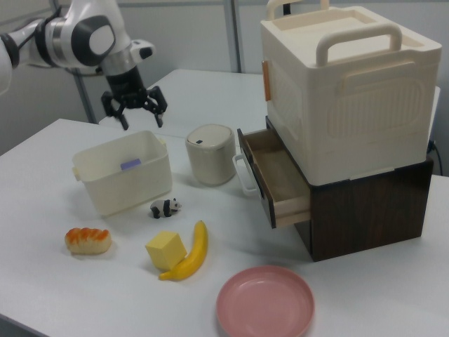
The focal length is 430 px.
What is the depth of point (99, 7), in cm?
83.4
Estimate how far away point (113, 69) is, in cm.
91.8
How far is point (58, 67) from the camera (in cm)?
85.8
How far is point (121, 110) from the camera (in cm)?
102.2
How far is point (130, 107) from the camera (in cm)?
101.9
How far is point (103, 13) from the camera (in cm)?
84.3
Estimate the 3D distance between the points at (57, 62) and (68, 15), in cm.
9.2
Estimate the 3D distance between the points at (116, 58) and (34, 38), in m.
0.163
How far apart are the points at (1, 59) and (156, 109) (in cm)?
42.0
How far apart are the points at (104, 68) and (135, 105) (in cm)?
12.4
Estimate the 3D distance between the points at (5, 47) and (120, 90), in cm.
25.0
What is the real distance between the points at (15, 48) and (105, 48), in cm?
16.3
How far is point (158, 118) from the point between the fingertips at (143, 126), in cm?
5.6
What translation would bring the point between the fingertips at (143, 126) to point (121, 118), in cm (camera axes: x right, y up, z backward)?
-5.2, 1.9, 1.8
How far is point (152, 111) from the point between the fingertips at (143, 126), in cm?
6.6
